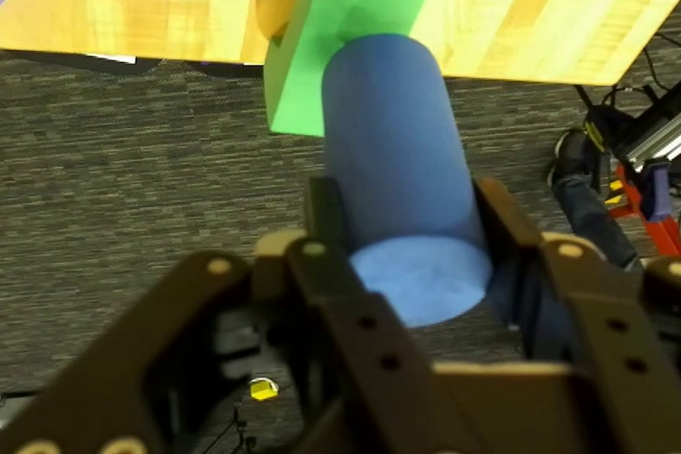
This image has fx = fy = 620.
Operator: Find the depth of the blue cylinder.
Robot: Somewhere near 157 mm.
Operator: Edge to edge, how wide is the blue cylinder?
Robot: About 34 mm across.
